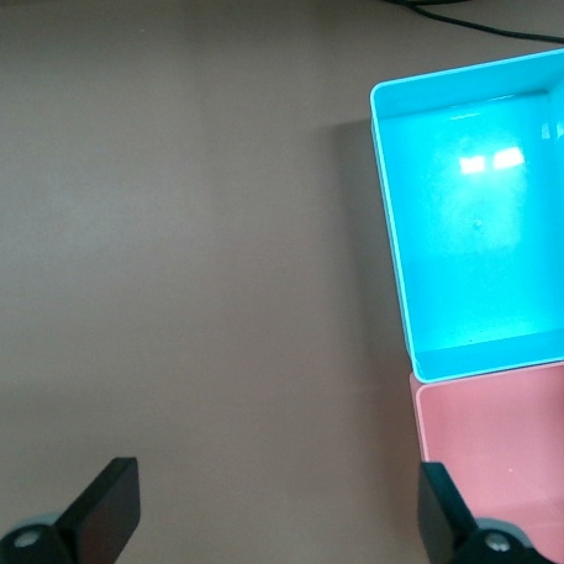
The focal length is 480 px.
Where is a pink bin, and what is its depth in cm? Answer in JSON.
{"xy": [539, 444], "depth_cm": 62.0}
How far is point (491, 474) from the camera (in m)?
0.625
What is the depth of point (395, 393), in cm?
61.9
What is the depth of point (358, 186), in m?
0.599
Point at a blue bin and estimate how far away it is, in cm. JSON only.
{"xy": [496, 153], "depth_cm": 59.3}
